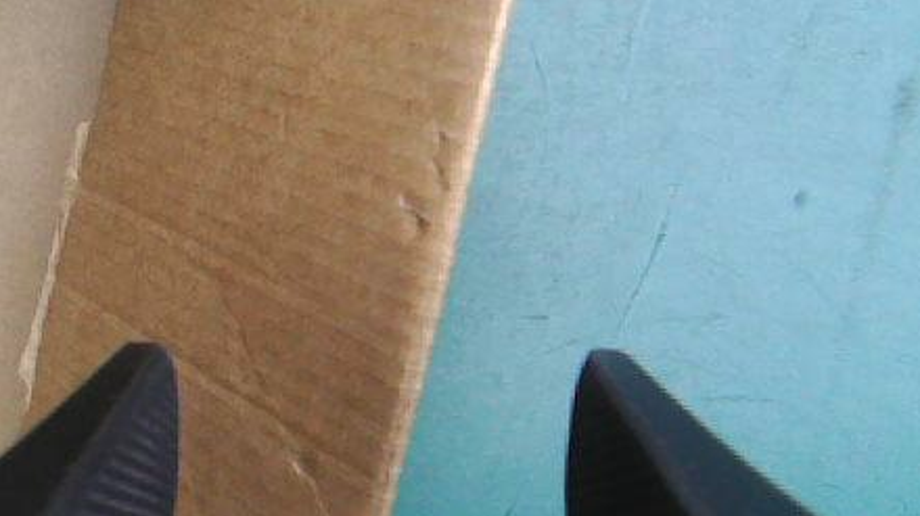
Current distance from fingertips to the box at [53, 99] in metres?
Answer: roughly 0.161 m
